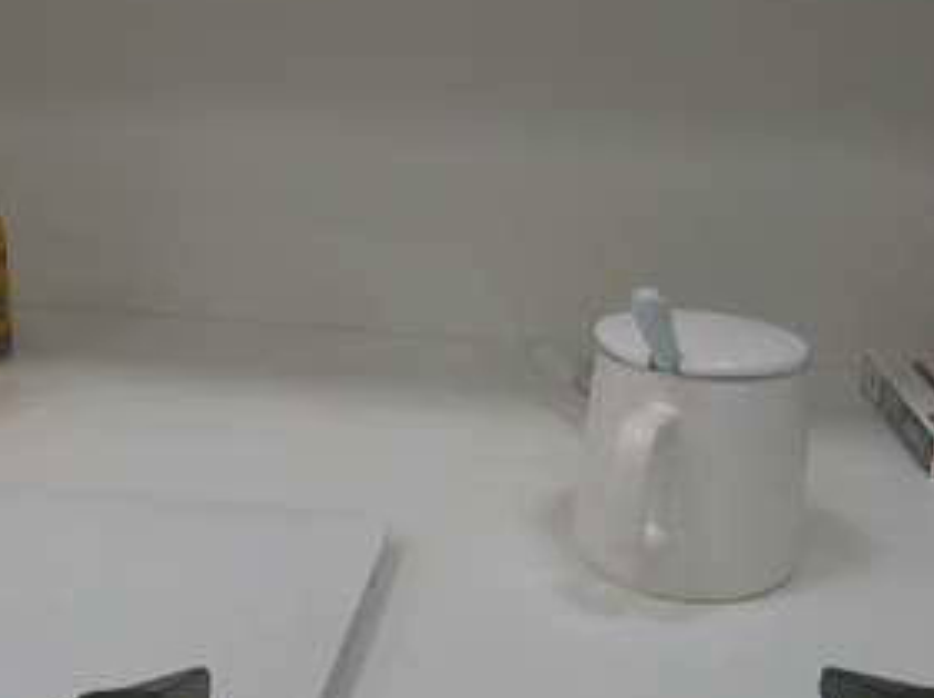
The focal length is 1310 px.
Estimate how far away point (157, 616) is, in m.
0.454
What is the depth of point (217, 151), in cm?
82.1
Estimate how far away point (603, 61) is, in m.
0.773
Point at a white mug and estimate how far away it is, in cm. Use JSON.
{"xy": [693, 476], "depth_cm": 48.8}
